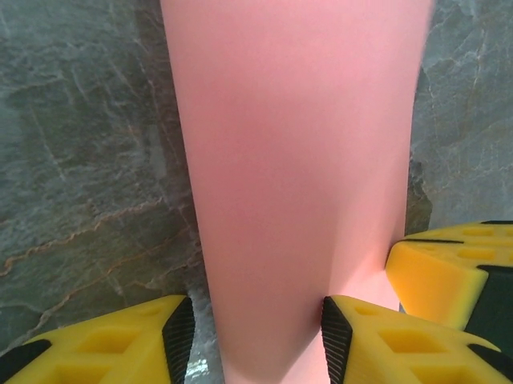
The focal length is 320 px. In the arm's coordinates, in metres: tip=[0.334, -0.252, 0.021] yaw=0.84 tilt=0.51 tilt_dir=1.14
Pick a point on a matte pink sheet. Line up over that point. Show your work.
Matte pink sheet: pixel (296, 90)
Going straight down, the gripper lands at: (256, 309)
Offset right in the picture ≈ 0.011 m
Offset up in the picture ≈ 0.061 m
Picture right, in the arm's axes = (cos(yaw), sin(yaw)) = (cos(0.84), sin(0.84)) = (0.667, 0.745)
Picture up, in the arm's axes = (-sin(yaw), cos(yaw)) = (-0.745, 0.667)
Move = offset right · picture right + offset up · picture up = 0.011 · (0.667, 0.745) + 0.061 · (-0.745, 0.667) = (-0.038, 0.049) m
New position = tip + move = (0.334, -0.252) + (-0.038, 0.049) = (0.296, -0.203) m
Distance to move = √((-0.038)² + 0.049²) = 0.062 m
Lined up already (within 0.02 m)? 0.062 ≥ 0.02, so no
